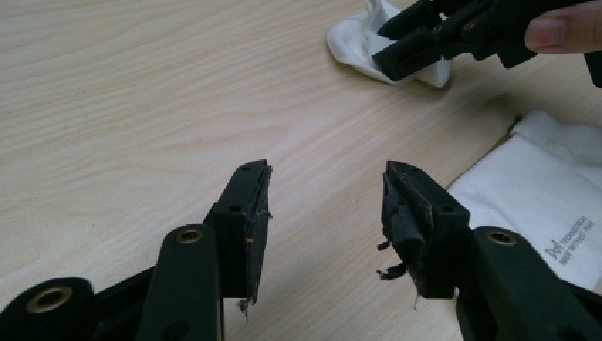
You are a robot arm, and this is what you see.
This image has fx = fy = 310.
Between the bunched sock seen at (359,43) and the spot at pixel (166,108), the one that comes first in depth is the spot at pixel (166,108).
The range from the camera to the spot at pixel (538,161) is 19.6 centimeters.
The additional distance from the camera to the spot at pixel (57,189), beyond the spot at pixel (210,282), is 8.4 centimeters.
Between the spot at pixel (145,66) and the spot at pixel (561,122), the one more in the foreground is the spot at pixel (145,66).
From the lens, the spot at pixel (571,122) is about 23.1 centimeters away.
